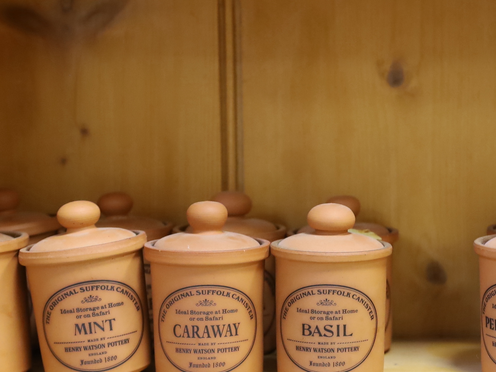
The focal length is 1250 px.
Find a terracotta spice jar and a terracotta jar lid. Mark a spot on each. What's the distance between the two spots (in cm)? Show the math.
Terracotta spice jar: pixel (331, 303), depth ~ 65.9 cm
Terracotta jar lid: pixel (82, 238), depth ~ 66.7 cm
Difference across the image ~ 13.8 cm
Depth difference = 66.7 - 65.9 = 0.8 cm
Distance = sqrt(difference across the image**2 + depth difference**2) = sqrt(13.8**2 + 0.8**2) = 13.8 cm
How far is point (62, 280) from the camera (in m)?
0.659
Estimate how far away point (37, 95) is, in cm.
78.9
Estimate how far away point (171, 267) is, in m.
0.659
